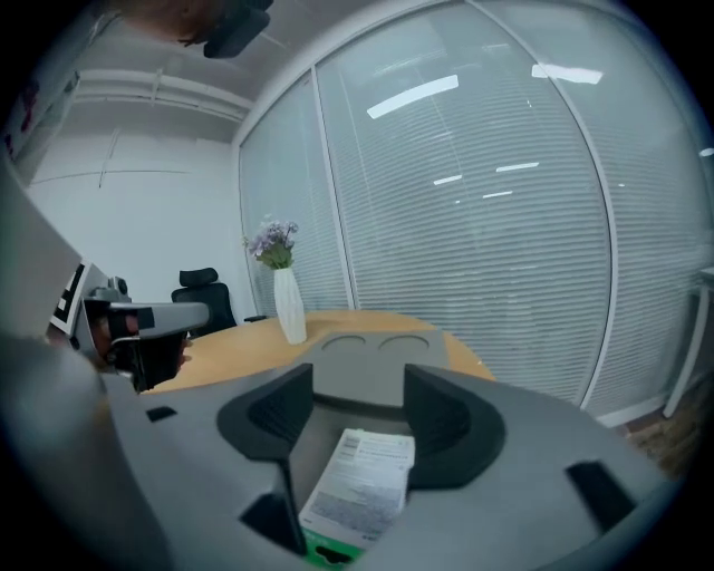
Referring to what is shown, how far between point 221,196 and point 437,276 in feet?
6.66

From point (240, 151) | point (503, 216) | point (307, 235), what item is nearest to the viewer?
point (503, 216)

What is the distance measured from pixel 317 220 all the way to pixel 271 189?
541mm

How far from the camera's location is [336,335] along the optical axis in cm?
35.2

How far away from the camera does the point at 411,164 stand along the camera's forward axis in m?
0.56

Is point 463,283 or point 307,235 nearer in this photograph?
point 463,283

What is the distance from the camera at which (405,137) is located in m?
0.54

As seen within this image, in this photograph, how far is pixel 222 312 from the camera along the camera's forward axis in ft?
4.12

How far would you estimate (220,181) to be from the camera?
1.30 metres

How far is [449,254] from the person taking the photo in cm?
56.2

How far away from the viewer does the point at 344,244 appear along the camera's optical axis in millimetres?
779

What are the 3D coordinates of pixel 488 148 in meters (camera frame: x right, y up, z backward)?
(0.452, 0.469, -0.401)

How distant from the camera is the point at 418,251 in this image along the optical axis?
0.62 m

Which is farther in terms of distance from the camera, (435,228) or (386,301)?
(386,301)

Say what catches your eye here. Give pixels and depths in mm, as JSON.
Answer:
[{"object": "vase", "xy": [289, 308], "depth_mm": 425}, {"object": "black office chair", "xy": [202, 291], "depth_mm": 1141}]

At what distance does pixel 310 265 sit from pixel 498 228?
887 millimetres

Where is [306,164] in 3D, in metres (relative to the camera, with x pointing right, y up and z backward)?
(-0.295, 0.691, -0.834)

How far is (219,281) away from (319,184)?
130.7 cm
